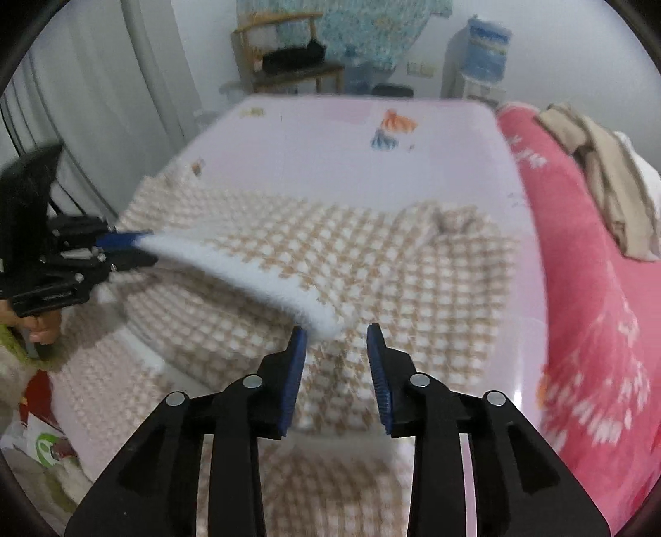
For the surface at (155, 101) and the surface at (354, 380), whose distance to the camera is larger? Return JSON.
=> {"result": "surface at (155, 101)"}
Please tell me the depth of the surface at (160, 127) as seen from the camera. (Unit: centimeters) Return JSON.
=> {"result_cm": 100.8}
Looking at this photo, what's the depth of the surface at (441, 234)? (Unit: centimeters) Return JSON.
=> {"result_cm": 18.7}
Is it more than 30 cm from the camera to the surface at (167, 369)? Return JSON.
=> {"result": false}
